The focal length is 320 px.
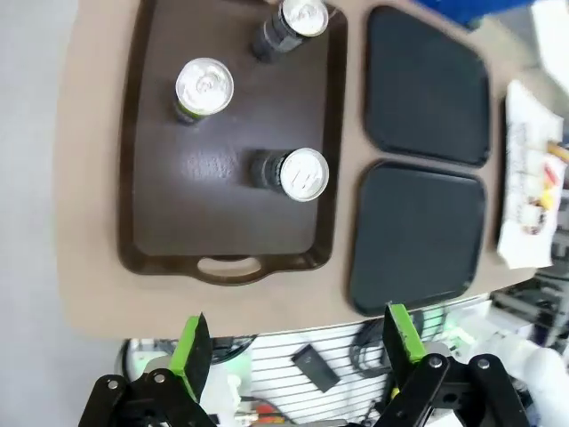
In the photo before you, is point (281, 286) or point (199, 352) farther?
point (281, 286)

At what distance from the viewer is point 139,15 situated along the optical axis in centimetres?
30.6

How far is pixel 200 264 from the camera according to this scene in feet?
1.348

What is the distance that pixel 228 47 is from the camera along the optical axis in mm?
374

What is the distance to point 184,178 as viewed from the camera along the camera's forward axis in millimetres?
386

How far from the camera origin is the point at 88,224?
13.93 inches

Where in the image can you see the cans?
(298,173)

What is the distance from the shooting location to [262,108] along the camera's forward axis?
40.5cm

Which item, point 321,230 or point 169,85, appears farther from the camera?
point 321,230

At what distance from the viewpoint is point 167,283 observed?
403 mm

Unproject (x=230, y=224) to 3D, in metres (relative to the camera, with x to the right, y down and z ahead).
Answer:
(-0.070, 0.009, 0.418)

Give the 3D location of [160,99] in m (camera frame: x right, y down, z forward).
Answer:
(-0.152, -0.145, 0.357)

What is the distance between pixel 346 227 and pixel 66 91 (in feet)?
1.434

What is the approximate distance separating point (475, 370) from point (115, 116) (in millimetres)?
411

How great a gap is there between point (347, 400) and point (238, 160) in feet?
2.326

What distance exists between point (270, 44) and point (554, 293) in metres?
2.389

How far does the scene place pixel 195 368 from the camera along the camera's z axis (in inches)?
4.32

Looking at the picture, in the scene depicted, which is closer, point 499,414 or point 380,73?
point 499,414
